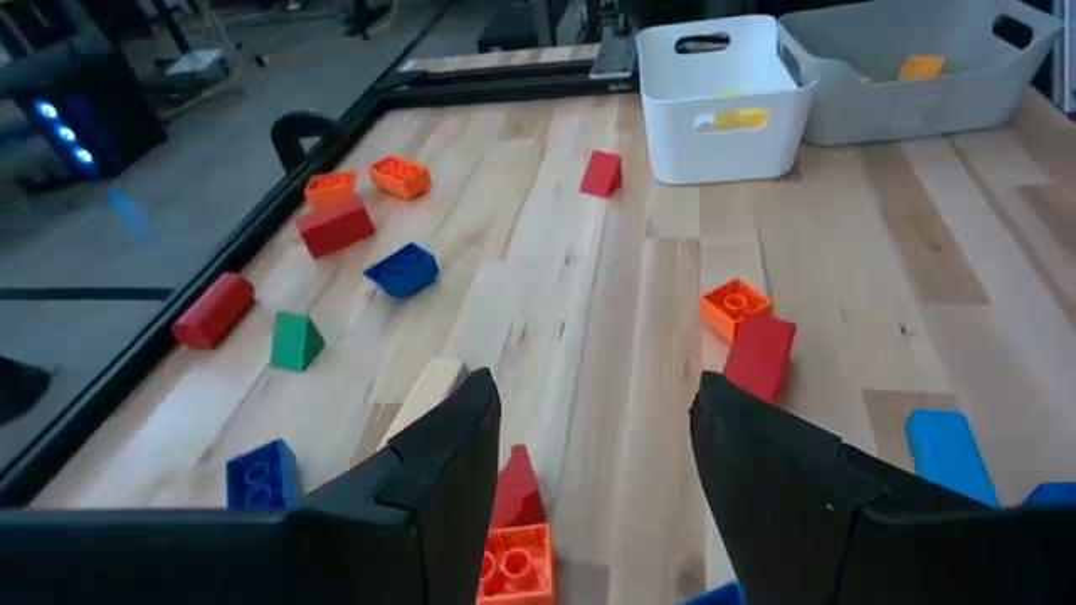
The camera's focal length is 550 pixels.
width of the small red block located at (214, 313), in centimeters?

About 3.2 centimeters

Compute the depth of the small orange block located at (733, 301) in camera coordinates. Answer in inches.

About 13.6 inches

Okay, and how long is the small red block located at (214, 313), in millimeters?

About 66 millimeters

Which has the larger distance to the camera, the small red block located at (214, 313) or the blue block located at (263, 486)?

The small red block

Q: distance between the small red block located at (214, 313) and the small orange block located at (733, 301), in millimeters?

About 380 millimeters

